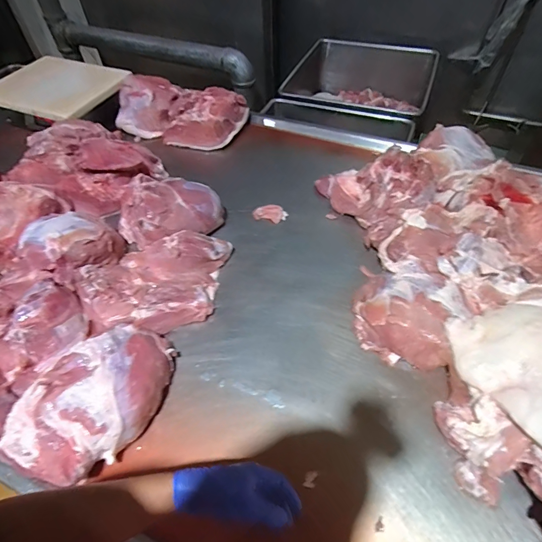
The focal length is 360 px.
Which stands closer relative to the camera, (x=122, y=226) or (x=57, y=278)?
(x=57, y=278)

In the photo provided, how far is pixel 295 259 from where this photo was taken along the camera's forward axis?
85.1 centimetres

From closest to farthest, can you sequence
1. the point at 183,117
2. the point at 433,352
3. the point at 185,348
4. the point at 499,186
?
1. the point at 433,352
2. the point at 185,348
3. the point at 499,186
4. the point at 183,117

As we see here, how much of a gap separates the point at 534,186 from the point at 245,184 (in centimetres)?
74.2

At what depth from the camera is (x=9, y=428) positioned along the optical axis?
0.567 metres

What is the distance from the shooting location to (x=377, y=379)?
66.4 centimetres

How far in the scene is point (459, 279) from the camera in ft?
2.343

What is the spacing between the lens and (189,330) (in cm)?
73.0

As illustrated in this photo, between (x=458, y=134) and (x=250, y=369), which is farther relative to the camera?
(x=458, y=134)

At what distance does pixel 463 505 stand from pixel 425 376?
197 millimetres

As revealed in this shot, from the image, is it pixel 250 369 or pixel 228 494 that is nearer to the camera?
pixel 228 494

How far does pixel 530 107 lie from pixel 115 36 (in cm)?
203.2

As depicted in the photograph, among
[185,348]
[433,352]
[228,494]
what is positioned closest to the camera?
[228,494]

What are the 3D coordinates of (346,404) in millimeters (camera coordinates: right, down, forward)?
(133, 236, 641)

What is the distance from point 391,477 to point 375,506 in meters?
0.050

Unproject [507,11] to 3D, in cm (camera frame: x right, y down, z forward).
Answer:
(97.6, -106.9, 149.5)

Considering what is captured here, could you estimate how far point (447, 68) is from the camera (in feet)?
5.784

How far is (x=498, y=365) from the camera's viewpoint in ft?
1.869

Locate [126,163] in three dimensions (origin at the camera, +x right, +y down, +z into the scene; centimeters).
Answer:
(-36.6, -27.3, 92.1)

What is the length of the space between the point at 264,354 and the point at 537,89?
1.839 m

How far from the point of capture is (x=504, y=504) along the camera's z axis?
0.534 m

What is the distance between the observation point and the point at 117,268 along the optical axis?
0.749 m

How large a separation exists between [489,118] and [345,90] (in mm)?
754
